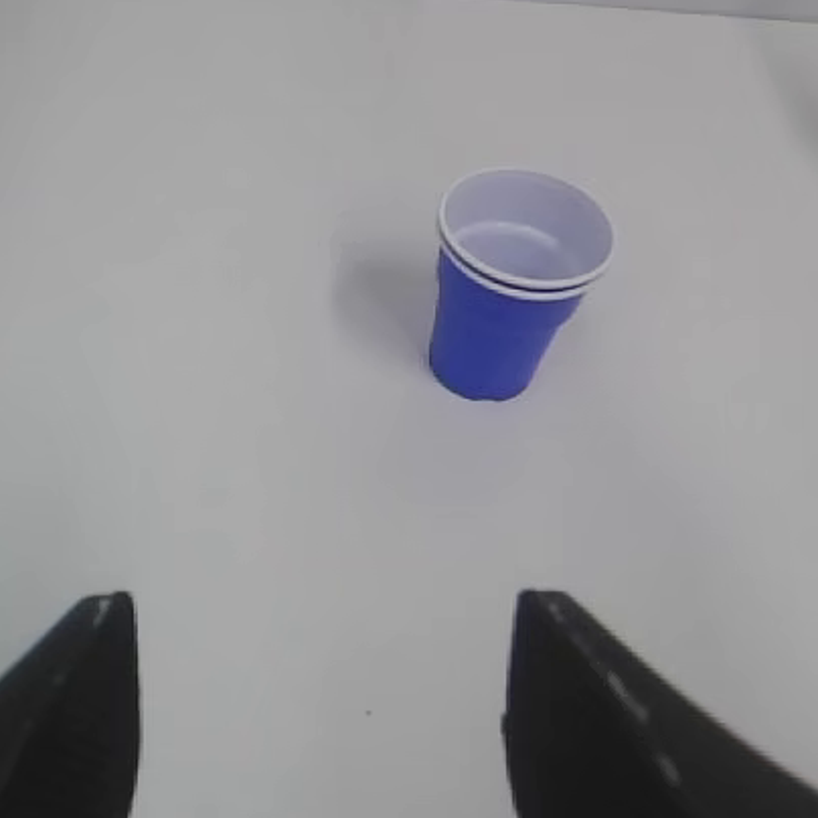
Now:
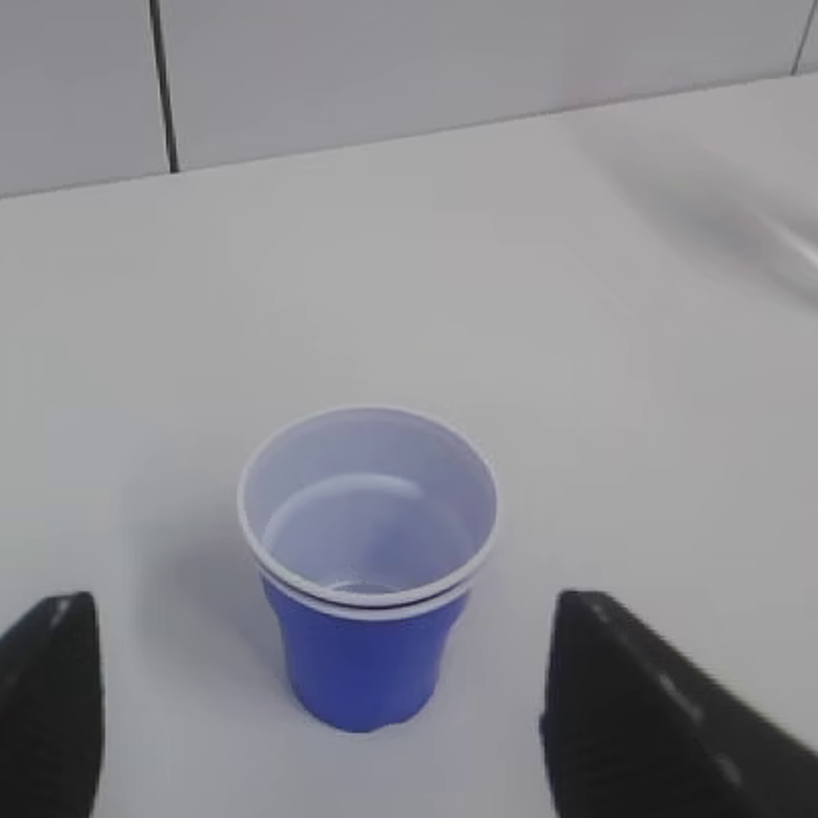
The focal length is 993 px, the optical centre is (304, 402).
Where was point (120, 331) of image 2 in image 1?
[348, 106]
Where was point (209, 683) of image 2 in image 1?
[372, 346]
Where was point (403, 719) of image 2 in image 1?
[501, 399]
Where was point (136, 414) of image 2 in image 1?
[350, 167]
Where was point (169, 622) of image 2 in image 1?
[351, 304]
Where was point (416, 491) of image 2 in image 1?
[553, 242]
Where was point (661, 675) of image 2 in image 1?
on the gripper
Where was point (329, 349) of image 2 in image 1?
[505, 158]
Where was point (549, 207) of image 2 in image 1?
[713, 94]
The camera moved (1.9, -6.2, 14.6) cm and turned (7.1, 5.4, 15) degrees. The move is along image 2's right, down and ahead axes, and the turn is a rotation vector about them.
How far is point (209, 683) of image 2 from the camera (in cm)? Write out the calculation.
In image 1: (372, 346)
Lens distortion: small
Without the rotation = (372, 346) rotated by (-7.1, -5.4, -15) degrees = (279, 464)
Shift in y = 464 - 683 = -219 px
Pixels from centre = 464 - 402 = 62 px
Depth = (focal length * move down - pixels from centre * move ahead) / shift = (993 * (-6.2) - 62 * 14.6) / (-219) = (-6156.6 - 905.2) / (-219) = -7061.8 / (-219) = 32.2 cm
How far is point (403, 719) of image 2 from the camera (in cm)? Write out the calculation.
In image 1: (501, 399)
Lens distortion: small
Without the rotation = (501, 399) rotated by (-7.1, -5.4, -15) degrees = (415, 482)
Shift in y = 482 - 719 = -237 px
Pixels from centre = 482 - 402 = 80 px
Depth = (focal length * move down - pixels from centre * move ahead) / shift = (993 * (-6.2) - 80 * 14.6) / (-237) = (-6156.6 - 1168) / (-237) = -7324.6 / (-237) = 30.9 cm
